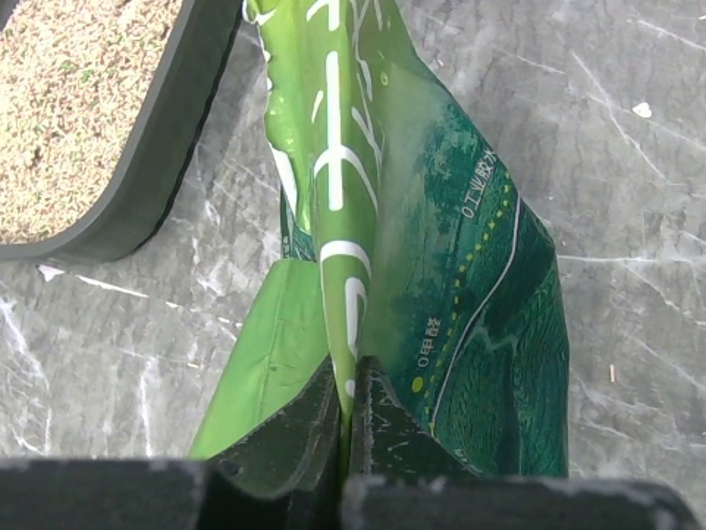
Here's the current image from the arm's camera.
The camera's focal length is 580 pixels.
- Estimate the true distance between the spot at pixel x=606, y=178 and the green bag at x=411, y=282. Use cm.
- About 18.8 centimeters
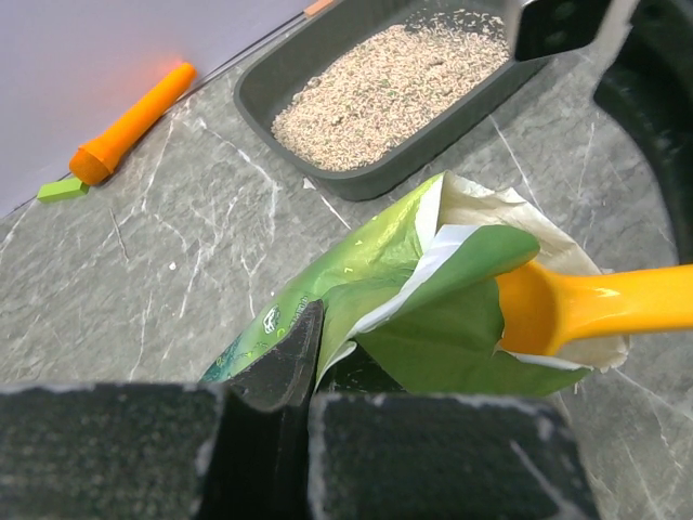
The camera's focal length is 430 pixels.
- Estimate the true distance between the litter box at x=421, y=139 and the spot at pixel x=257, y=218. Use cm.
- About 19.9 centimeters
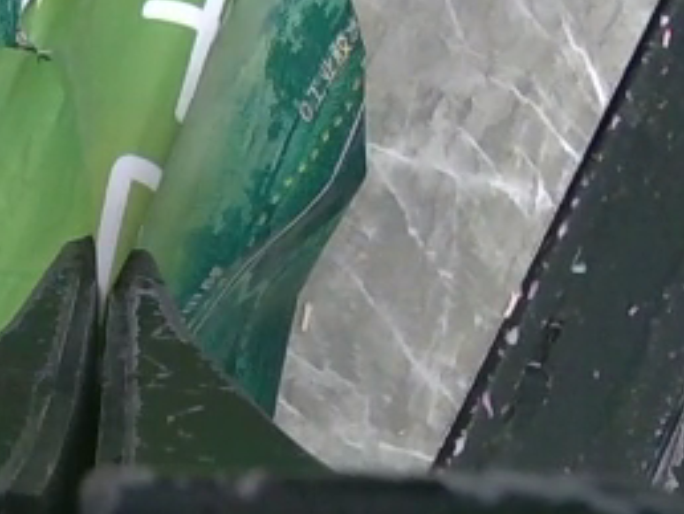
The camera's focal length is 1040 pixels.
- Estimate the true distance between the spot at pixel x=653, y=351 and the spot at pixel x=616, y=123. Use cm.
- About 7.5 centimeters
